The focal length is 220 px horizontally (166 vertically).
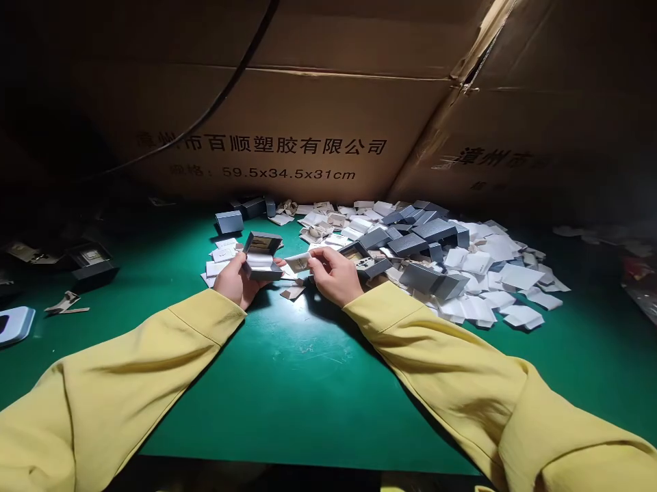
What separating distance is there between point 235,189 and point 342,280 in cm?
36.2

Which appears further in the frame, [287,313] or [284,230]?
[284,230]

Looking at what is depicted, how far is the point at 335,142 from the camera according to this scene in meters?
0.416

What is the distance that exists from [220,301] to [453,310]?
1.112ft

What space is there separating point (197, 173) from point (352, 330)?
0.480m

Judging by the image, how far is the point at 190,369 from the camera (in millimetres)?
214

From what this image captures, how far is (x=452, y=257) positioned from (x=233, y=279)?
358 mm

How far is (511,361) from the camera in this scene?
272 millimetres

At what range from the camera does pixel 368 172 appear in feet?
1.631

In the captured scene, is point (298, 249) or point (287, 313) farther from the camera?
point (298, 249)

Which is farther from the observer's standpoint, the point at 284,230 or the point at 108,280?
the point at 284,230

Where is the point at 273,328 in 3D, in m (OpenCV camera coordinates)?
(-0.079, 0.156, 0.298)

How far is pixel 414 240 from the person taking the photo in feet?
1.342

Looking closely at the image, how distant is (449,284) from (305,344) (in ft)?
0.767

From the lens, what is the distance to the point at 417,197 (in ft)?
1.789

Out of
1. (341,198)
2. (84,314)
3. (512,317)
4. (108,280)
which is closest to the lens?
(84,314)

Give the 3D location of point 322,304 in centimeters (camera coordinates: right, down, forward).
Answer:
(-1.2, 12.4, 35.1)

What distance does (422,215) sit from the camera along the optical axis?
17.92 inches

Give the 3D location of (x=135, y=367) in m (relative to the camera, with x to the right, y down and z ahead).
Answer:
(-0.184, 0.155, 0.179)

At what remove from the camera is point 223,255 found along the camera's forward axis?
14.21 inches

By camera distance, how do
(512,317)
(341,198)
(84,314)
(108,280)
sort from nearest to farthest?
(84,314)
(108,280)
(512,317)
(341,198)

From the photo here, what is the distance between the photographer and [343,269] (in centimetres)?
30.8

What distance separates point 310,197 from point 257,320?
381 millimetres
